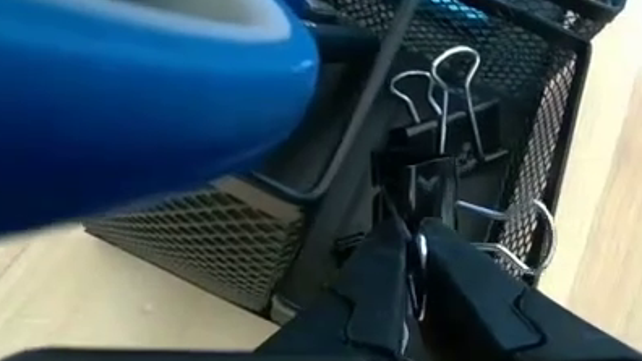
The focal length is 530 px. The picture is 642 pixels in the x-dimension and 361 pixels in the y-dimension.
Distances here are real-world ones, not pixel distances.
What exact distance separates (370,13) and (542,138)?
76 mm

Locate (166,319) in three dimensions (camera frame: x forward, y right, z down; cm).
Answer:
(14.4, -4.1, 3.7)

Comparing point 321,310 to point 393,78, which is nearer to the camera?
point 321,310

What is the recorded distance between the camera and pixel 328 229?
16.1 centimetres

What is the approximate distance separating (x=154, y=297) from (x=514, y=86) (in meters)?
0.14

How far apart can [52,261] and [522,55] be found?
0.16 metres

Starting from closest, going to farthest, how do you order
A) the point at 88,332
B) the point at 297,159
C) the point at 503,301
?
the point at 503,301 < the point at 88,332 < the point at 297,159

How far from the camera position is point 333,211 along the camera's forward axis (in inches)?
6.41

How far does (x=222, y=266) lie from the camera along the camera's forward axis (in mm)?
132

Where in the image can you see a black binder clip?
[428, 154]

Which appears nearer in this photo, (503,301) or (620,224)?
(503,301)

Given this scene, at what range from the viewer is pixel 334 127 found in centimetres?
17.5

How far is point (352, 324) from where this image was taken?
0.06m

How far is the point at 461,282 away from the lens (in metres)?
0.07

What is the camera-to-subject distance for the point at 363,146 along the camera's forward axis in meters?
0.17

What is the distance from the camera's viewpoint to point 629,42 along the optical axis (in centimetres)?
20.6

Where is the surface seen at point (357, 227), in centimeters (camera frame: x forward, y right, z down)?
(16.2, 1.1, 1.4)

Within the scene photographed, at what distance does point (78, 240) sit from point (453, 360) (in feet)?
0.38
